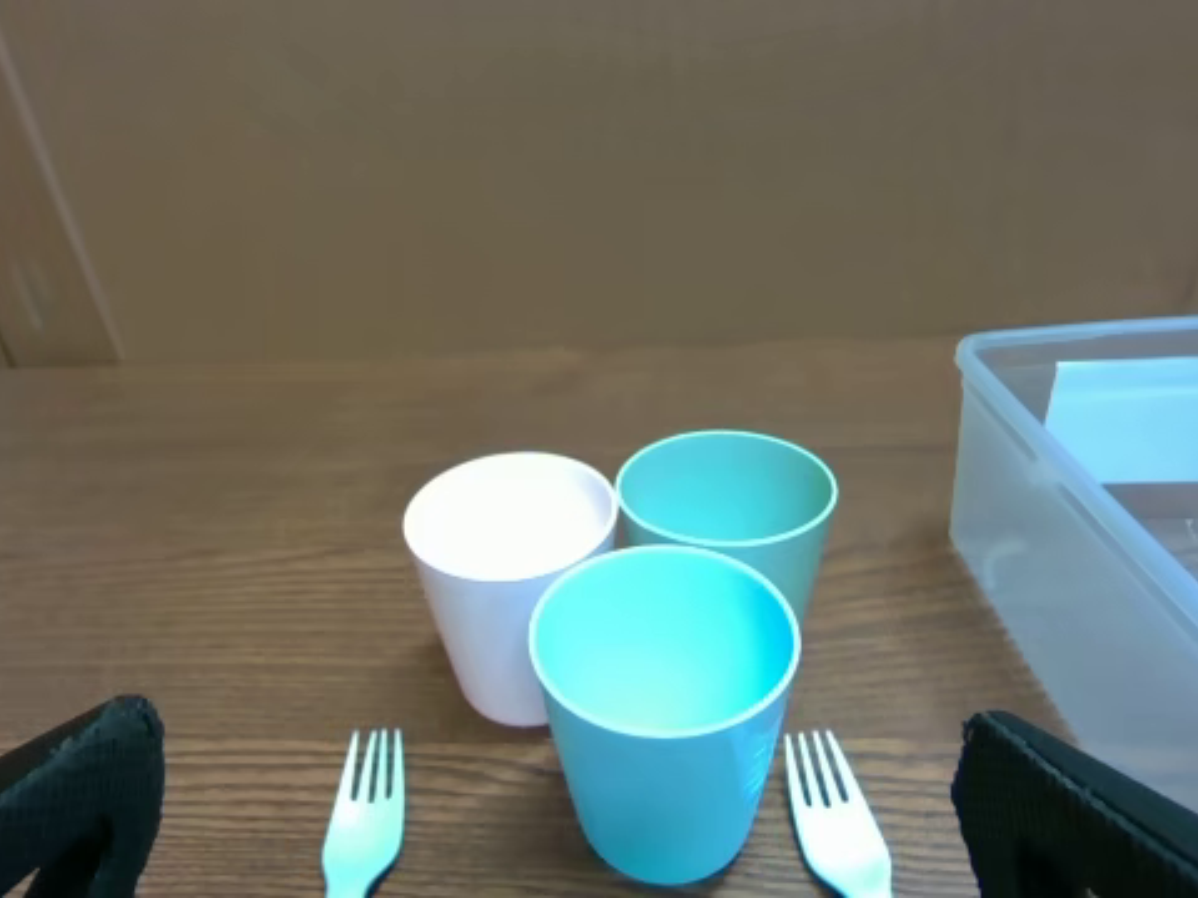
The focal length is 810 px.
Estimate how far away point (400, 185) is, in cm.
56.6
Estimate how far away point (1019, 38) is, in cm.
49.4
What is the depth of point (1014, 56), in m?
0.499
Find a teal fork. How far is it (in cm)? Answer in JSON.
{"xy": [368, 814], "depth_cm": 27.4}
